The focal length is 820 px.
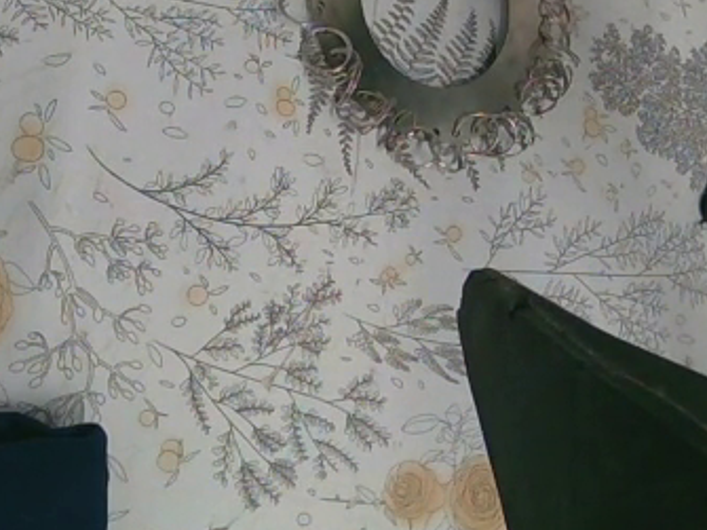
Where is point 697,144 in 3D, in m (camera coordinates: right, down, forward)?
(0.196, -0.070, 0.498)

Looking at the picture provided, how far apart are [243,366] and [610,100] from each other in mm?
254

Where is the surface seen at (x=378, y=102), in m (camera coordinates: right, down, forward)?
(0.012, -0.078, 0.393)

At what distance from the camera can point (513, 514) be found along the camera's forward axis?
13.2 centimetres

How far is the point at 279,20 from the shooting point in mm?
367

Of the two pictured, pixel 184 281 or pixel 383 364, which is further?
pixel 383 364

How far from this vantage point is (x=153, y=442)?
0.34 metres

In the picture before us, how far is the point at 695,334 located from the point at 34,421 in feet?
1.19

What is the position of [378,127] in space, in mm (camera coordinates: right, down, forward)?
(12, -66, 393)

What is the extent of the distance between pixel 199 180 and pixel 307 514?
15.5cm

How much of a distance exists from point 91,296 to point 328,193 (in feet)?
0.39

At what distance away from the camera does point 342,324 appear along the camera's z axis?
38.4 cm

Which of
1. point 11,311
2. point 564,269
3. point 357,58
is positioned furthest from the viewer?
point 564,269

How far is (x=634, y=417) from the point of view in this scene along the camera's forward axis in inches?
3.70

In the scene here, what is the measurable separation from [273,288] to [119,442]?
0.304ft

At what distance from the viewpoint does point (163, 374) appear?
342mm

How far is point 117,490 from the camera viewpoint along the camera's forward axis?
1.092 feet

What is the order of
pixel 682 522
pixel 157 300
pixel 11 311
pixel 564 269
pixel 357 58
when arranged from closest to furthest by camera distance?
1. pixel 682 522
2. pixel 11 311
3. pixel 157 300
4. pixel 357 58
5. pixel 564 269

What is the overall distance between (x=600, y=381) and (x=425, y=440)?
311 millimetres

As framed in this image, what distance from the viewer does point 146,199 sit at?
13.30 inches

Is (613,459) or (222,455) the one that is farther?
(222,455)

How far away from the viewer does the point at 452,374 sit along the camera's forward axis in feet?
1.36

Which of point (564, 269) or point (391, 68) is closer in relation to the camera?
point (391, 68)
